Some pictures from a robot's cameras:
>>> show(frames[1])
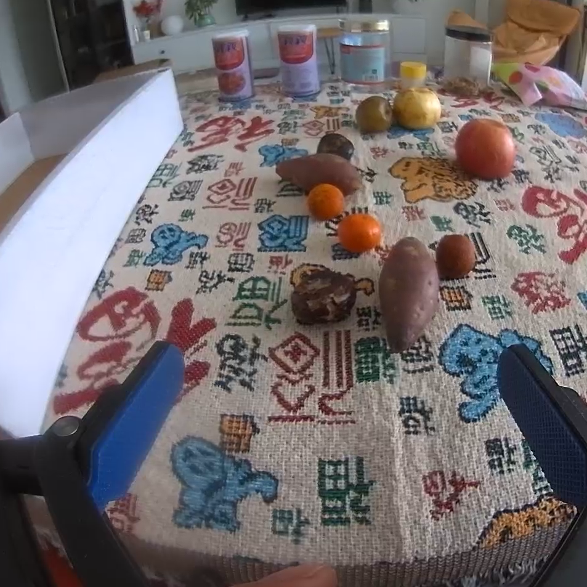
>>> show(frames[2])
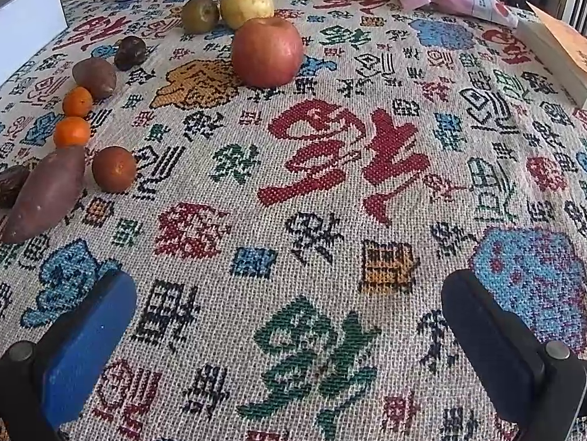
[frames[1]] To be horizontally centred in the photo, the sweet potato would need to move left.
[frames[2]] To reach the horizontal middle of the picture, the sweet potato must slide right.
